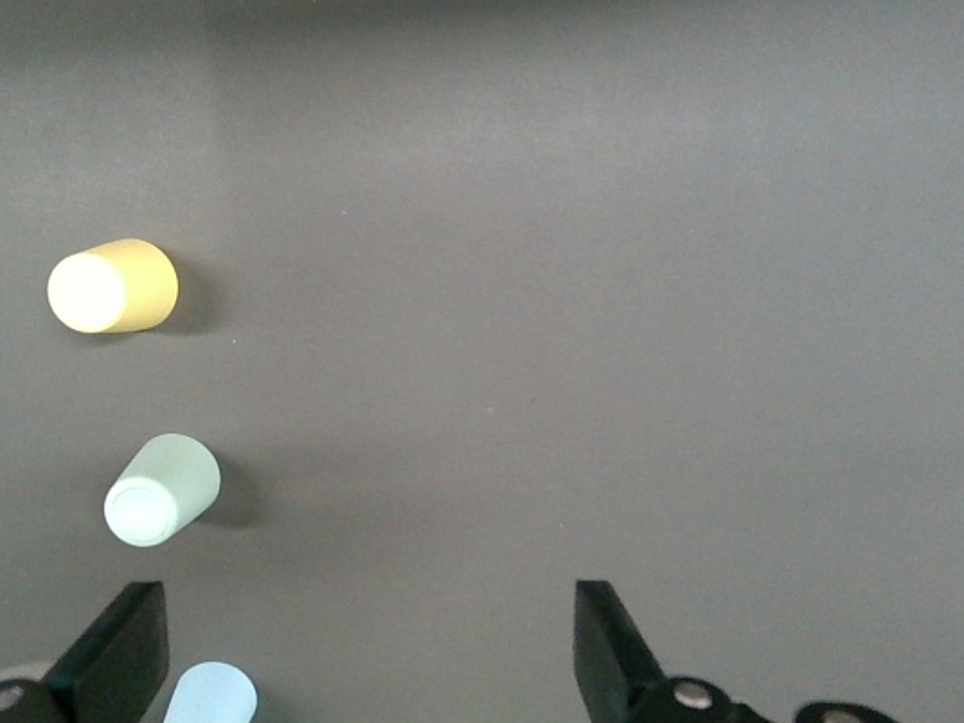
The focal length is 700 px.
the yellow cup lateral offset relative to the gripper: 0.19 metres to the left
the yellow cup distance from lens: 0.49 metres
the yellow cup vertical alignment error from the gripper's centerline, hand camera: 0.07 metres up
